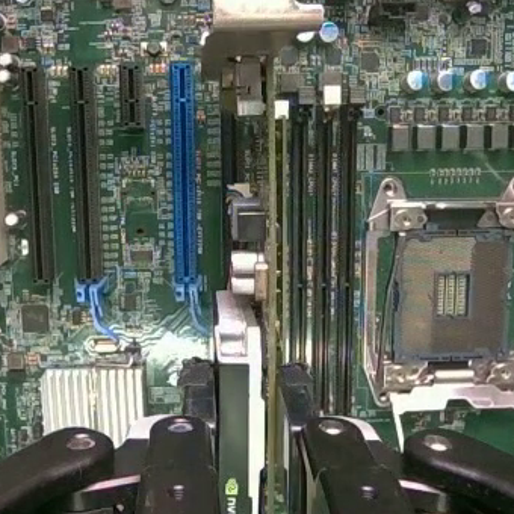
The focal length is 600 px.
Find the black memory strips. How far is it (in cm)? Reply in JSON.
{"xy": [324, 224], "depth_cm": 25.6}
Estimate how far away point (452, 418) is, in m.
0.269
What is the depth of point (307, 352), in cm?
26.2
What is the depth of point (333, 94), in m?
0.231
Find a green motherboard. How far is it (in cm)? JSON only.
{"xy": [120, 284], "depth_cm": 25.9}
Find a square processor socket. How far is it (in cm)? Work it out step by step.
Position in the image: (460, 284)
Edges: (451, 397), (453, 200)
Apparent size = sqrt((453 - 451)**2 + (397 - 200)**2) = 197 px
Physical size ~ 8.7 cm
Distance from the camera = focal length * physical size / apparent size = 600 * 8.7 / 197 = 26.5 cm
